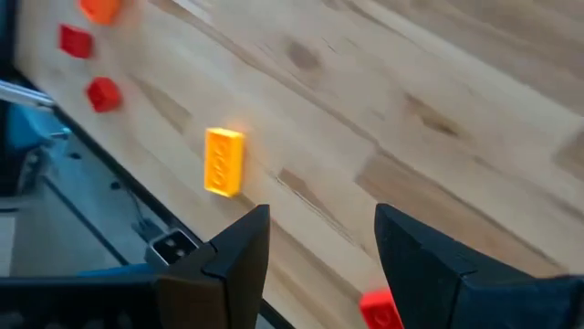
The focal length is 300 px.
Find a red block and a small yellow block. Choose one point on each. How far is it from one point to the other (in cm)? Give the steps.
Red block: at (76, 40), depth ≈ 36.5 cm
Small yellow block: at (224, 141), depth ≈ 29.5 cm
Offset across the image ≈ 24.2 cm
Depth offset = 36.5 − 29.5 = 7.0 cm
Total distance = √(offset across the image² + depth offset²) = √(24.2² + 7.0²) = 25.2 cm
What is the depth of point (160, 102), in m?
0.352
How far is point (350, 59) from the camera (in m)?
0.248
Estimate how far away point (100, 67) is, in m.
0.384
